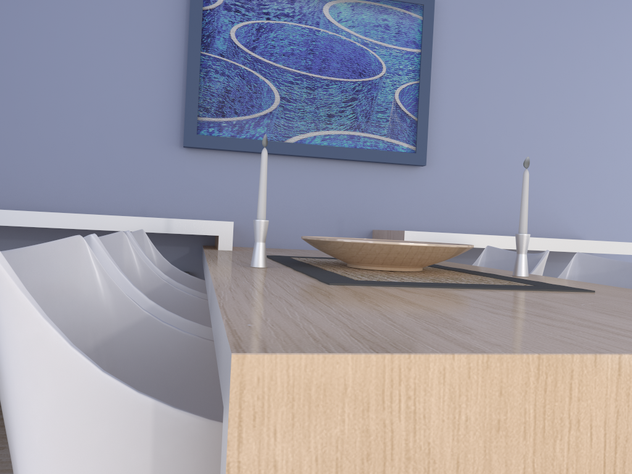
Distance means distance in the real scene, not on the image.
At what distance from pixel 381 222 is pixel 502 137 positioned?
85cm

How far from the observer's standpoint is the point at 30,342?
564 mm

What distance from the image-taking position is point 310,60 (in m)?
2.75

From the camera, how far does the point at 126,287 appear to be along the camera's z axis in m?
1.13

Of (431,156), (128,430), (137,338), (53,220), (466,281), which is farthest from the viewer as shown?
(431,156)

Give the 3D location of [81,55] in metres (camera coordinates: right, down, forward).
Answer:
(-1.11, -0.86, 2.59)

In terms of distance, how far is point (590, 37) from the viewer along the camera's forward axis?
10.4ft

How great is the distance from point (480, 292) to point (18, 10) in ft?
8.28

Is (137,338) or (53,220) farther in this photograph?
(53,220)

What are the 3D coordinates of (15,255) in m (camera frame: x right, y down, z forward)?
(-0.44, 0.03, 0.80)

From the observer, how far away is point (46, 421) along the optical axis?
569 mm

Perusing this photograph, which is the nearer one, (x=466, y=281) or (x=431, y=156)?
(x=466, y=281)

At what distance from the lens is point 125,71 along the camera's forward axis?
2.63 metres

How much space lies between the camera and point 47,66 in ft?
8.40

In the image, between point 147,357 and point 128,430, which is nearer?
point 128,430

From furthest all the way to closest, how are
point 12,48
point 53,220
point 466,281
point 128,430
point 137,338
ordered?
point 12,48
point 53,220
point 466,281
point 137,338
point 128,430

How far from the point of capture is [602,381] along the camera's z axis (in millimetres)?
520

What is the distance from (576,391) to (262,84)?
7.95ft

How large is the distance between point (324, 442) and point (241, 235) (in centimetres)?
234

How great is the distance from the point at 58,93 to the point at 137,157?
46cm

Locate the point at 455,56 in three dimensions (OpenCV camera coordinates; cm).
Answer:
(76, -99, 299)

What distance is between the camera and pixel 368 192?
2.91 m

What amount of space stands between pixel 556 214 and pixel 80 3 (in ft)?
8.98
